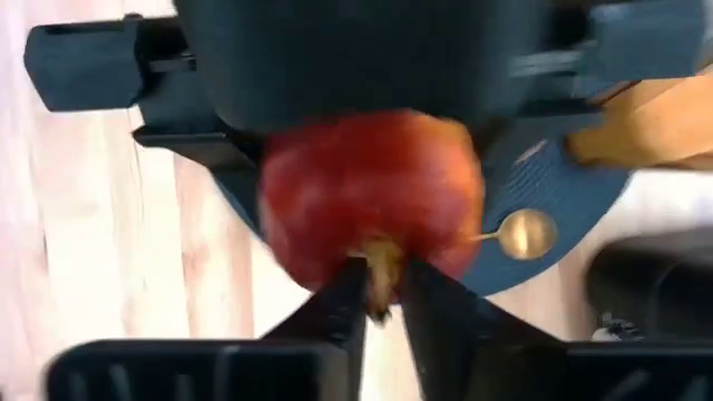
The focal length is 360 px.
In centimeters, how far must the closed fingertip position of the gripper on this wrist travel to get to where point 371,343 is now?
19.9

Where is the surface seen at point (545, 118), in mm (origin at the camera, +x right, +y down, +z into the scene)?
(57, -25, 106)

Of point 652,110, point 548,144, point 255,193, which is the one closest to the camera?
point 255,193

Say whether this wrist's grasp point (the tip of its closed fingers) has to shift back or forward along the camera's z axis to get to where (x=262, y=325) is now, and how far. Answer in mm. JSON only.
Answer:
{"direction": "forward", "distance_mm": 165}

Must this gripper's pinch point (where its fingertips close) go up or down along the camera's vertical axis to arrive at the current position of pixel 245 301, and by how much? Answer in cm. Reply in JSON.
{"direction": "down", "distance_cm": 5.6}

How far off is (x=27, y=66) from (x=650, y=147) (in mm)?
304

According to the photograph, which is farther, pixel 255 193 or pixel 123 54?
pixel 255 193

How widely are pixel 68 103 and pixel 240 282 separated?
19.5 centimetres

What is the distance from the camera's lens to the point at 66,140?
0.253 m

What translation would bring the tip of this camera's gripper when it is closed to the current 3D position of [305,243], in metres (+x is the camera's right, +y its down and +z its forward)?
(-0.024, -0.007, -0.006)

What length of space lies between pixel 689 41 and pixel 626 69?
0.015m

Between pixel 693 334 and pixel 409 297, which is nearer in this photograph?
pixel 409 297

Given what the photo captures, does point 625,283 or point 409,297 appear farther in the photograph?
point 625,283

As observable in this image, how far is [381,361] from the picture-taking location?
0.287m

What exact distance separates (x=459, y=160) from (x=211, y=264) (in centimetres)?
22.5

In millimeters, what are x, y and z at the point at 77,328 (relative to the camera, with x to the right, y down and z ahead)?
(-200, 90, 257)

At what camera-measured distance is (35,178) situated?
0.251 metres

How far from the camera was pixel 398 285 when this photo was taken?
101 mm

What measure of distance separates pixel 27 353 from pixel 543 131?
0.348 meters

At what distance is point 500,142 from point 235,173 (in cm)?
9.0

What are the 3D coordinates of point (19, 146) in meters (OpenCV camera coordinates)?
(-0.234, -0.040, 0.250)

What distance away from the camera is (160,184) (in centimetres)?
26.2

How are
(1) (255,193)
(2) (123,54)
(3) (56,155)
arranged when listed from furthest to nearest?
(3) (56,155) > (1) (255,193) > (2) (123,54)

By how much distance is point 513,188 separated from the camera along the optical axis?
294 millimetres

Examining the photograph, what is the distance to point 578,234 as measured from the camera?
0.303 metres

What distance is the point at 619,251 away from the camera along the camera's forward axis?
0.293m

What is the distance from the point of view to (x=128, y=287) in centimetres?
26.1
